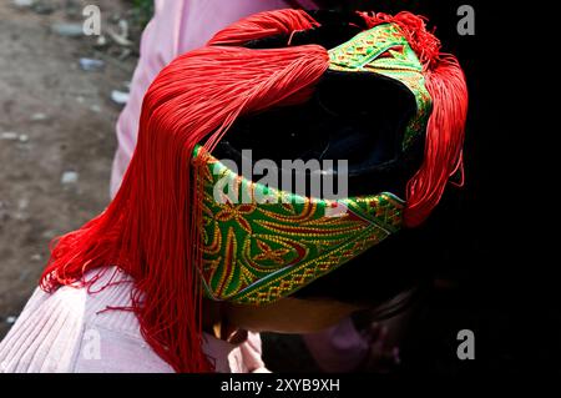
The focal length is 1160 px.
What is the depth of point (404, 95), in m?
0.91
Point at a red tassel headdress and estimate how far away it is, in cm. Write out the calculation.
Pixel: (206, 119)
Edges: (49, 291), (423, 21)
Apparent size = sqrt((423 - 49)^2 + (291 - 21)^2) = 461 px
True size: about 36.0 cm
Depth = focal length * true size / apparent size = 1160 * 36.0 / 461 = 90.6 cm
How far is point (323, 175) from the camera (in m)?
0.85
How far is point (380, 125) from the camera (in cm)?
91.7
